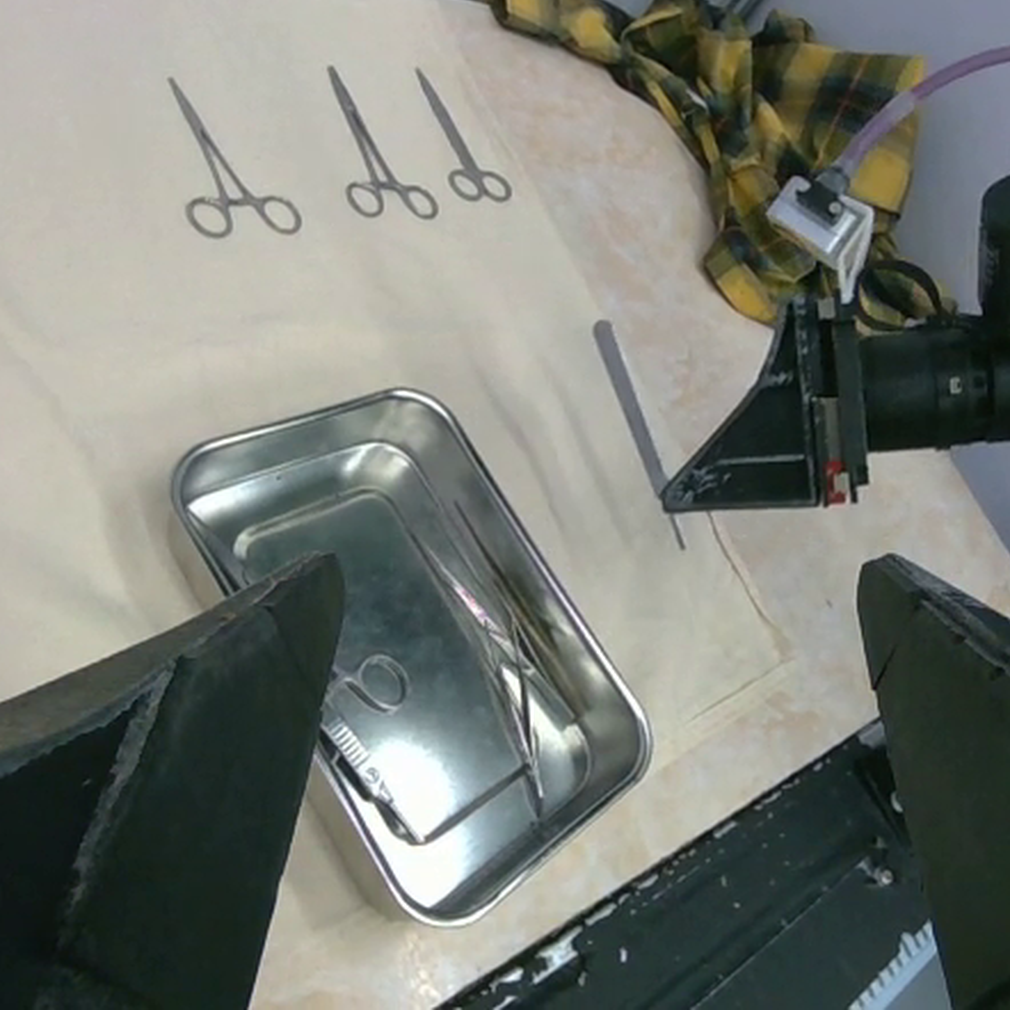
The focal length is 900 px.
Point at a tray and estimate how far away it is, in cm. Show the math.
Pixel: (481, 723)
Edges: (262, 427), (540, 860)
Apparent size = √((540 - 262)² + (860 - 427)²) = 515 px
Physical size ≈ 24.6 cm
Distance from the camera = focal length · physical size / apparent size = 900 · 24.6 / 515 = 43.0 cm
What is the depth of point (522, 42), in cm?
82.2
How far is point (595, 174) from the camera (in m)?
0.78
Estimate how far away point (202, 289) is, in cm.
49.5
